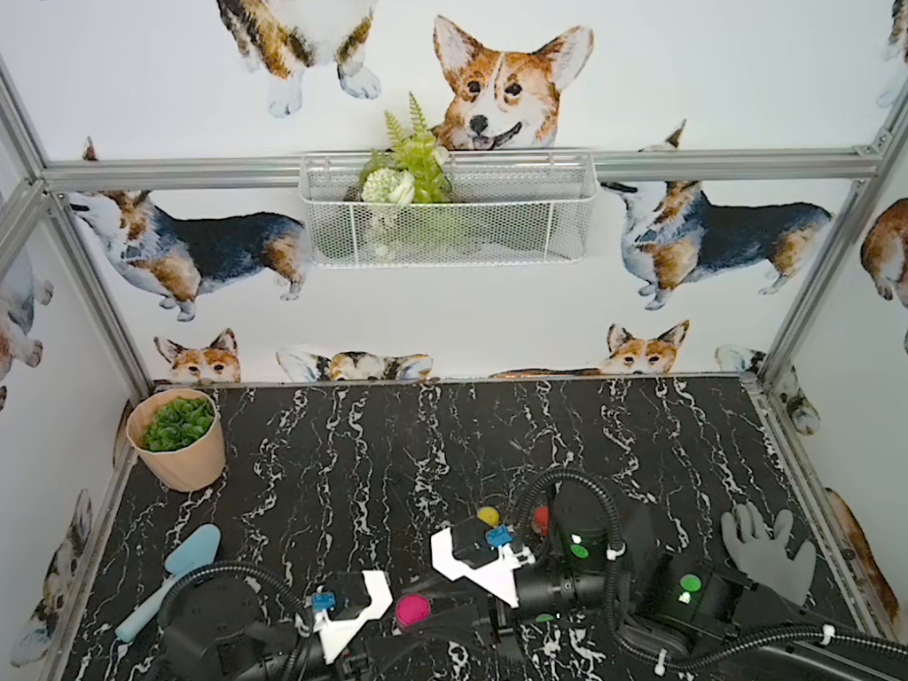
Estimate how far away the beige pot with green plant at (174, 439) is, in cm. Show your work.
Real size ≈ 17.8 cm
Opposite edges: (167, 385), (182, 493)
Apparent size = √((182 - 167)² + (493 - 385)²) = 109 px
Focal length ≈ 660 px
Distance from the camera = focal length × real size / apparent size = 660 × 17.8 / 109 = 107.8 cm
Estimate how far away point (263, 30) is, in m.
0.830
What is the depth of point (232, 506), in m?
1.075
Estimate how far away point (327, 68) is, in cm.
86.4
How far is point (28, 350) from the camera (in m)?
0.919
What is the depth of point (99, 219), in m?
1.016
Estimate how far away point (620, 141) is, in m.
0.952
